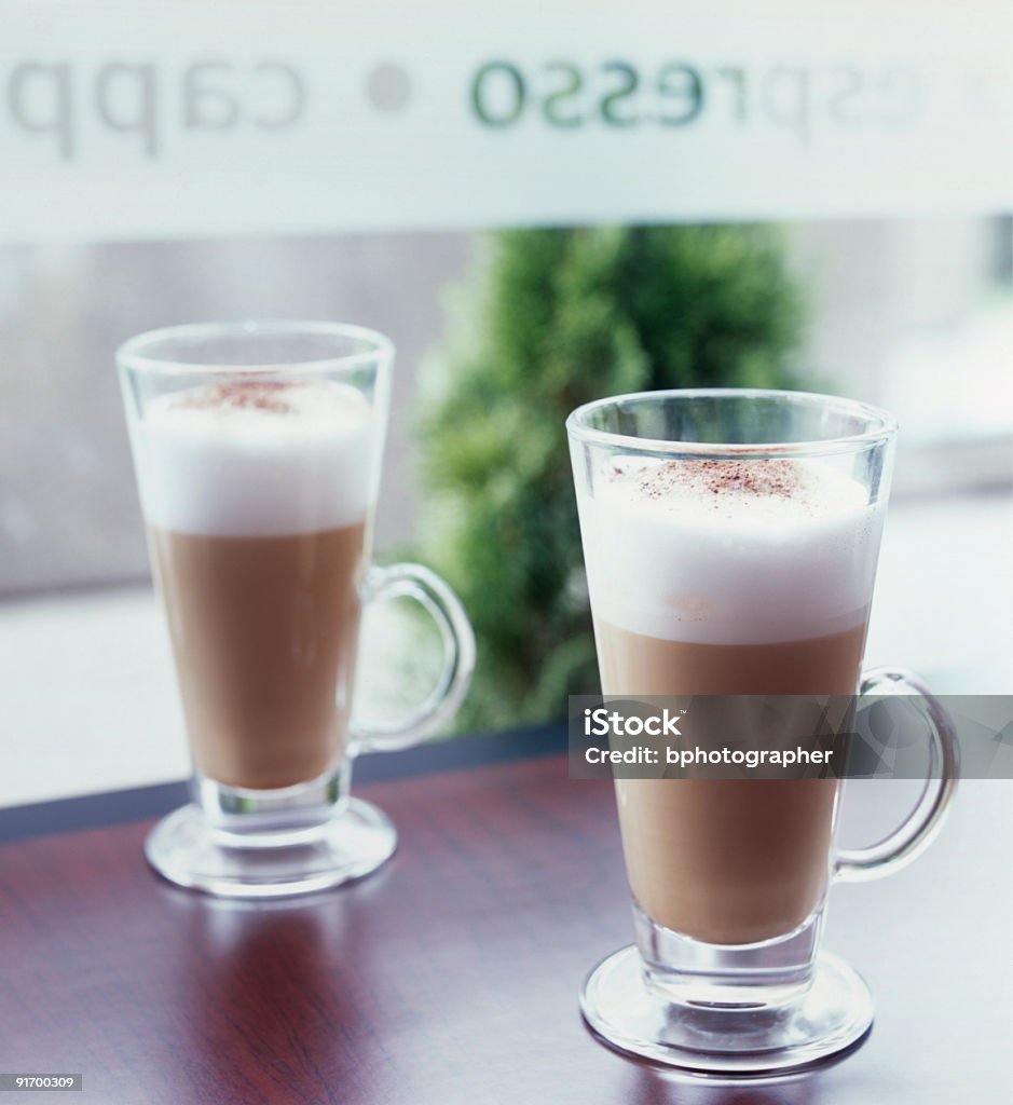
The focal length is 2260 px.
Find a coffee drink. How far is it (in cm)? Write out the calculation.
Position in the image: (729, 633)
Endpoints: (729, 461), (729, 941)
Apparent span = 941 - 461 = 480 px
Physical span ≈ 10.9 cm
Distance from the camera = focal length · physical span / apparent span = 2260 · 10.9 / 480 = 51.3 cm
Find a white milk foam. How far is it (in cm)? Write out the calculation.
Position in the image: (728, 548)
Endpoints: (585, 544), (876, 555)
Apparent span = √((876 - 585)² + (555 - 544)²) = 291 px
Physical span ≈ 6.5 cm
Distance from the camera = focal length · physical span / apparent span = 2260 · 6.5 / 291 = 50.5 cm
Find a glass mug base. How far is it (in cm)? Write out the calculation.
Position in the image: (728, 1026)
Endpoints: (585, 1015), (870, 1026)
Apparent span = √((870 - 585)² + (1026 - 1015)²) = 285 px
Physical span ≈ 6.7 cm
Distance from the camera = focal length · physical span / apparent span = 2260 · 6.7 / 285 = 53.1 cm
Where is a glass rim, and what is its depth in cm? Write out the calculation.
Position in the image: (751, 448)
Endpoints: (565, 424), (893, 424)
Apparent span = 893 - 565 = 328 px
Physical span ≈ 7.4 cm
Distance from the camera = focal length · physical span / apparent span = 2260 · 7.4 / 328 = 51.0 cm
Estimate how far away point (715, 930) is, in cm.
53.0
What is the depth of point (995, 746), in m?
0.697
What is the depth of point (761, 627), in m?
0.507
